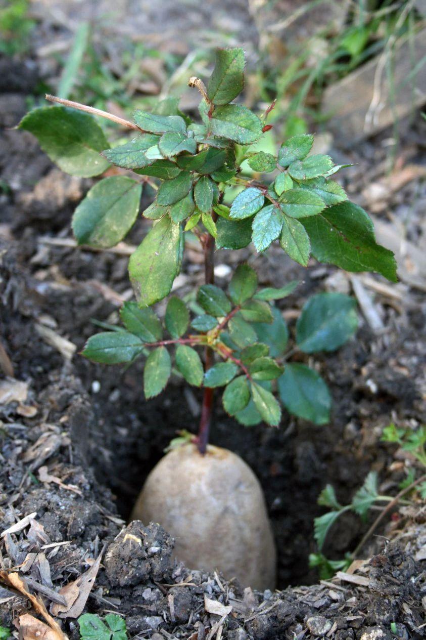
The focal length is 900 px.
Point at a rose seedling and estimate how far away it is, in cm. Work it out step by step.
Pixel: (223, 217)
Opposite edges: (173, 98), (269, 582)
Size in pixels = √((269 − 173)² + (582 − 98)²) = 493 px
Physical size ≈ 25.0 cm
Depth = focal length × physical size / size in pixels = 900 × 25.0 / 493 = 45.6 cm
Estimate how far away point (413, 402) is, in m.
0.556
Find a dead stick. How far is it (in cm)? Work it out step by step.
Pixel: (93, 111)
Opposite edges: (45, 96), (141, 129)
Size in pixels = √((141 − 45)² + (129 − 96)²) = 102 px
Physical size ≈ 4.6 cm
Depth = focal length × physical size / size in pixels = 900 × 4.6 / 102 = 40.6 cm
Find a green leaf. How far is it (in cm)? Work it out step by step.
Pixel: (348, 241)
Opposite edges: (305, 218), (396, 272)
Size in pixels = √((396 − 305)² + (272 − 218)²) = 106 px
Physical size ≈ 5.0 cm
Depth = focal length × physical size / size in pixels = 900 × 5.0 / 106 = 42.5 cm
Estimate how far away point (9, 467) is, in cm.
47.2
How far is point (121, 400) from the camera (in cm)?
60.3
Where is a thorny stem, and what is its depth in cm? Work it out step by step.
Pixel: (208, 350)
Opposite edges: (202, 454), (214, 214)
Size in pixels = √((214 − 202)² + (454 − 214)²) = 240 px
Physical size ≈ 13.7 cm
Depth = focal length × physical size / size in pixels = 900 × 13.7 / 240 = 51.4 cm
